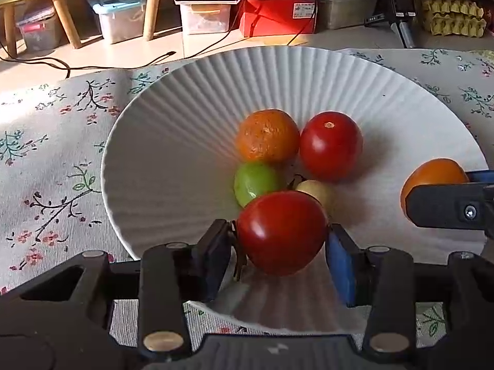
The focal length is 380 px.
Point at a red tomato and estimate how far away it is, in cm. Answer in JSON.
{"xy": [281, 228], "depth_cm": 13.4}
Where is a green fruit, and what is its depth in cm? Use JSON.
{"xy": [255, 179], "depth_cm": 19.5}
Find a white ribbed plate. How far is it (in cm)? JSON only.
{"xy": [170, 156], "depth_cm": 20.8}
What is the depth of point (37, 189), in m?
0.207
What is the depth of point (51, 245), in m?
0.179
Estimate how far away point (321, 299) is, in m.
0.142
